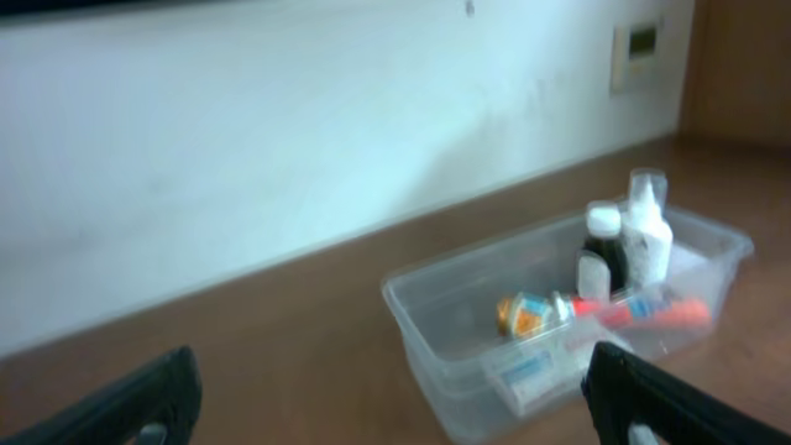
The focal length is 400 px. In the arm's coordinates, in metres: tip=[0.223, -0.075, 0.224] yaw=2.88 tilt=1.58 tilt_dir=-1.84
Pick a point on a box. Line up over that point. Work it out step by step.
Box: pixel (443, 296)
Going straight down, the gripper lands: below the image
Error right in the image: about 0.024 m
Error up in the image: about 0.260 m
Image right, in the arm's axes = (cos(yaw), sin(yaw)) = (cos(2.88), sin(2.88)) = (-0.966, 0.259)
Image up, in the arm's axes = (-sin(yaw), cos(yaw)) = (-0.259, -0.966)
Move = error right * image right + error up * image up = 0.024 * (-0.966, 0.259) + 0.260 * (-0.259, -0.966) = (-0.091, -0.245) m
Goal = tip + move = (0.223, -0.075) + (-0.091, -0.245) = (0.132, -0.320) m
Distance to move = sqrt((-0.091)^2 + (-0.245)^2) = 0.261 m
Already lined up (within 0.02 m)? 0.261 >= 0.02, so no
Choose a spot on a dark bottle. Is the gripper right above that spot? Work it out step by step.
Dark bottle: pixel (602, 271)
Going straight down, the gripper lands: below the image
Error right in the image: about 0.193 m
Error up in the image: about 0.282 m
Image right, in the arm's axes = (cos(yaw), sin(yaw)) = (cos(2.88), sin(2.88)) = (-0.966, 0.259)
Image up, in the arm's axes = (-sin(yaw), cos(yaw)) = (-0.259, -0.966)
Move = error right * image right + error up * image up = 0.193 * (-0.966, 0.259) + 0.282 * (-0.259, -0.966) = (-0.259, -0.222) m
Goal = tip + move = (0.223, -0.075) + (-0.259, -0.222) = (-0.036, -0.297) m
Distance to move = sqrt((-0.259)^2 + (-0.222)^2) = 0.341 m
Lined up (within 0.02 m)? 0.341 >= 0.02, so no
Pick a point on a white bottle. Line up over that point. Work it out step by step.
White bottle: pixel (647, 228)
Going straight down, the gripper lands: below the image
Error right in the image: about 0.235 m
Error up in the image: about 0.286 m
Image right, in the arm's axes = (cos(yaw), sin(yaw)) = (cos(2.88), sin(2.88)) = (-0.966, 0.259)
Image up, in the arm's axes = (-sin(yaw), cos(yaw)) = (-0.259, -0.966)
Move = error right * image right + error up * image up = 0.235 * (-0.966, 0.259) + 0.286 * (-0.259, -0.966) = (-0.301, -0.215) m
Goal = tip + move = (0.223, -0.075) + (-0.301, -0.215) = (-0.078, -0.290) m
Distance to move = sqrt((-0.301)^2 + (-0.215)^2) = 0.370 m
Already lined up (within 0.02 m)? 0.370 >= 0.02, so no
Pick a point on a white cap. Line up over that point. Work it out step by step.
White cap: pixel (602, 218)
Going straight down, the gripper lands: below the image
Error right in the image: about 0.193 m
Error up in the image: about 0.295 m
Image right, in the arm's axes = (cos(yaw), sin(yaw)) = (cos(2.88), sin(2.88)) = (-0.966, 0.259)
Image up, in the arm's axes = (-sin(yaw), cos(yaw)) = (-0.259, -0.966)
Move = error right * image right + error up * image up = 0.193 * (-0.966, 0.259) + 0.295 * (-0.259, -0.966) = (-0.263, -0.235) m
Goal = tip + move = (0.223, -0.075) + (-0.263, -0.235) = (-0.040, -0.310) m
Distance to move = sqrt((-0.263)^2 + (-0.235)^2) = 0.353 m
Already lined up (within 0.02 m)? 0.353 >= 0.02, so no
